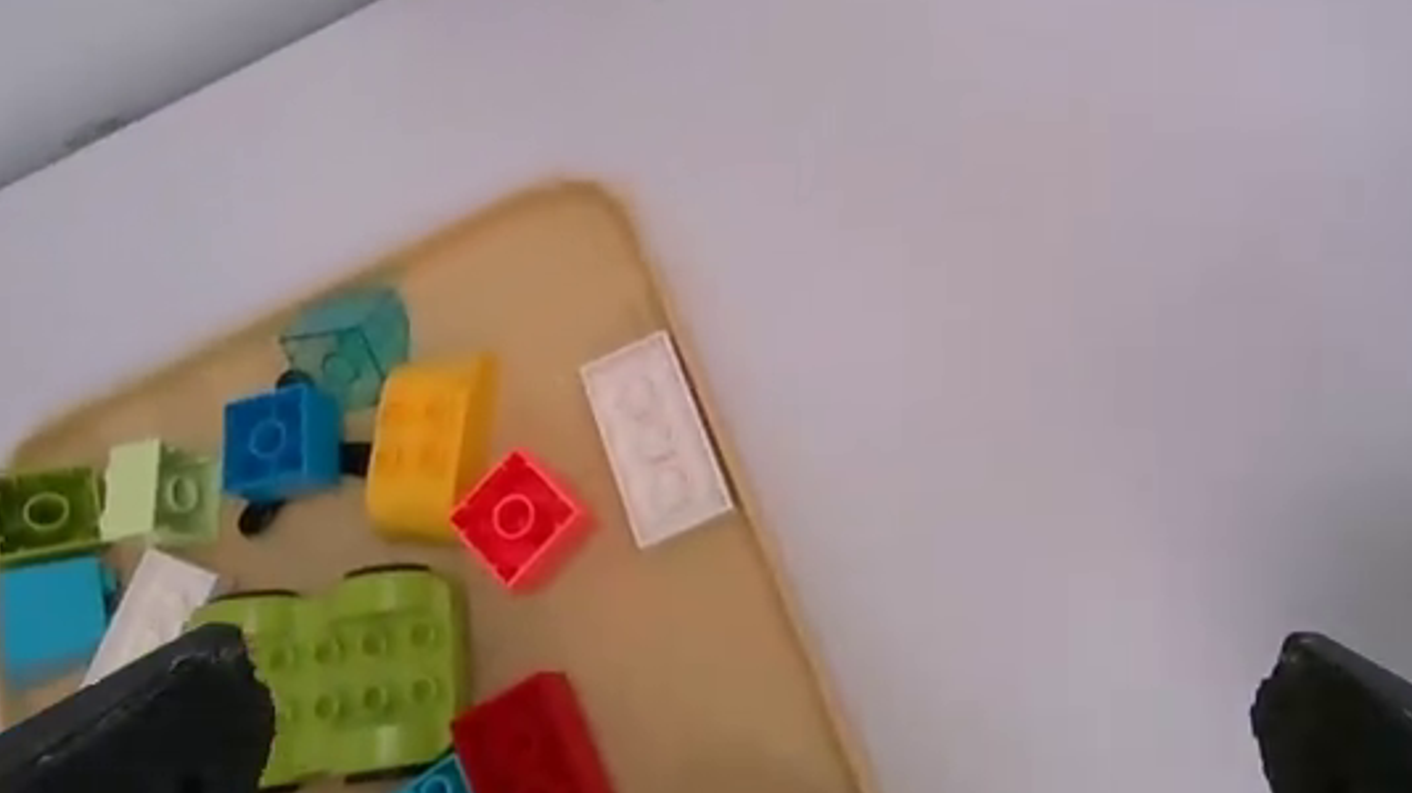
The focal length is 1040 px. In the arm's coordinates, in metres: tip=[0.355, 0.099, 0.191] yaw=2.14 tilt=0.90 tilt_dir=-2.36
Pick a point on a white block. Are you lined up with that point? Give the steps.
White block: pixel (662, 455)
Going straight down, the gripper lands at: (967, 740)
Error right in the image ≈ -0.086 m
Error up in the image ≈ 0.085 m
Image right, in the arm's axes = (cos(yaw), sin(yaw)) = (cos(2.14), sin(2.14)) = (-0.539, 0.842)
Image up, in the arm's axes = (-sin(yaw), cos(yaw)) = (-0.842, -0.539)
Move = error right * image right + error up * image up = -0.086 * (-0.539, 0.842) + 0.085 * (-0.842, -0.539) = (-0.025, -0.118) m
Goal = tip + move = (0.355, 0.099) + (-0.025, -0.118) = (0.330, -0.019) m
Length of the move = sqrt((-0.025)^2 + (-0.118)^2) = 0.121 m
Lined up (within 0.02 m)? 0.121 >= 0.02, so no
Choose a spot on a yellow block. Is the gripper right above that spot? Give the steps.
Yellow block: pixel (432, 408)
Going straight down, the gripper lands at: (967, 740)
Error right in the image ≈ -0.162 m
Error up in the image ≈ 0.103 m
Image right, in the arm's axes = (cos(yaw), sin(yaw)) = (cos(2.14), sin(2.14)) = (-0.539, 0.842)
Image up, in the arm's axes = (-sin(yaw), cos(yaw)) = (-0.842, -0.539)
Move = error right * image right + error up * image up = -0.162 * (-0.539, 0.842) + 0.103 * (-0.842, -0.539) = (0.001, -0.192) m
Goal = tip + move = (0.355, 0.099) + (0.001, -0.192) = (0.356, -0.093) m
Length of the move = sqrt(0.001^2 + (-0.192)^2) = 0.192 m
Lined up (within 0.02 m)? 0.192 >= 0.02, so no
